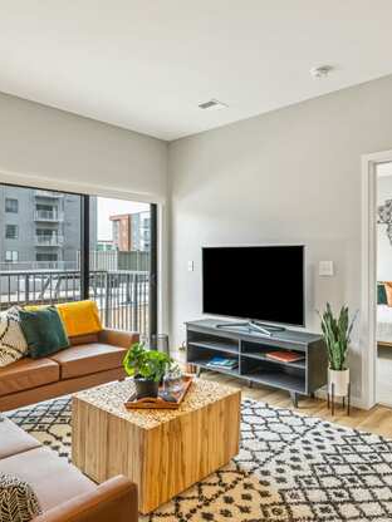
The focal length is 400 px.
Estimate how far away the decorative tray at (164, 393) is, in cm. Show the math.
Edges: (125, 407), (193, 382)
Actual size ≈ 39.2 cm
Apparent size = √((193 − 125)² + (407 − 382)²) = 72 px
Depth = focal length × actual size ÷ apparent size = 400 × 39.2 ÷ 72 = 217.8 cm
